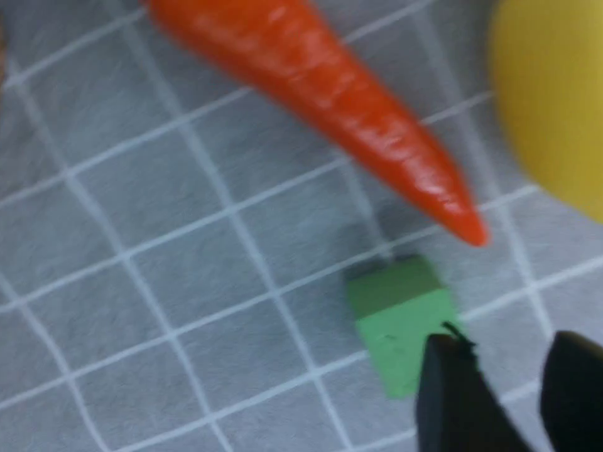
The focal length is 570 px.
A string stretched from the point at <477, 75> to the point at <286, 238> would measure 9.7 centimetres.
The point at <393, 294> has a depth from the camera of 21.2 centimetres.
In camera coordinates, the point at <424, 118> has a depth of 22.3 centimetres.
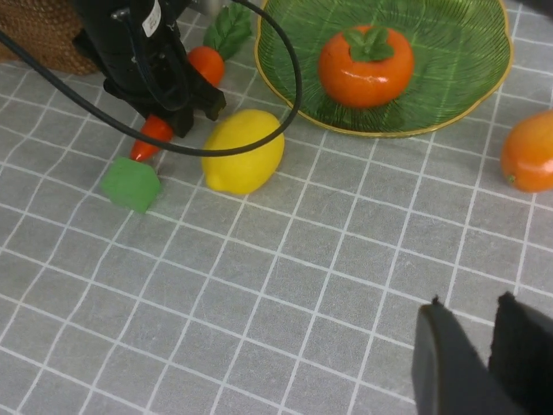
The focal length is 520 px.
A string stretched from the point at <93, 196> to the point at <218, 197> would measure 12.2 centimetres.
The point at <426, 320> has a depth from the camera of 10.2 centimetres.
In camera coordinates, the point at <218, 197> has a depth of 49.4 centimetres.
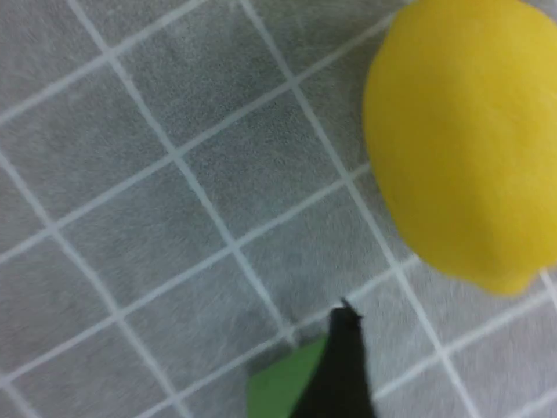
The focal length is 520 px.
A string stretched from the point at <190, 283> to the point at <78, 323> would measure 4.6 centimetres.
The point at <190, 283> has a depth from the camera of 21.2 centimetres.
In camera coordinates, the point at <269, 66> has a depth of 20.4 centimetres.
